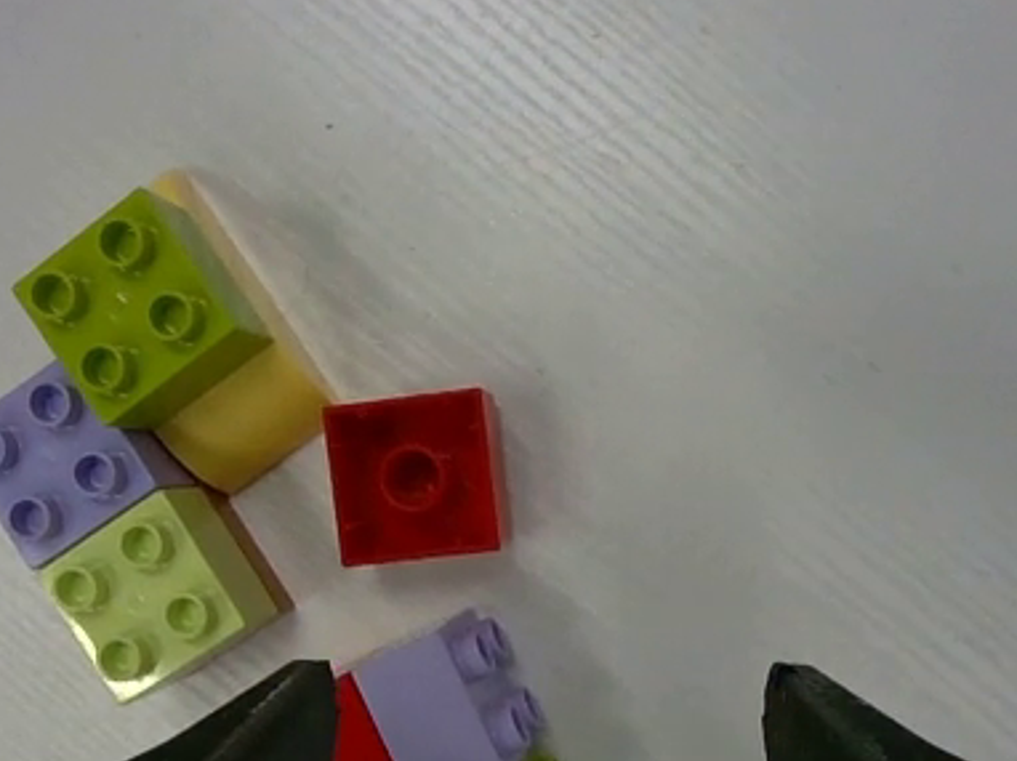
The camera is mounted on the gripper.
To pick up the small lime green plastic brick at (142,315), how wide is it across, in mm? 33 mm.
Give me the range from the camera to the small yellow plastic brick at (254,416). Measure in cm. 21.0 cm.
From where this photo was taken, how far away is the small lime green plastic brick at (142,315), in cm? 18.8 cm.
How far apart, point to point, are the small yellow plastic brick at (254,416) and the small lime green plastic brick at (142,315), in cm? 3.1 cm.
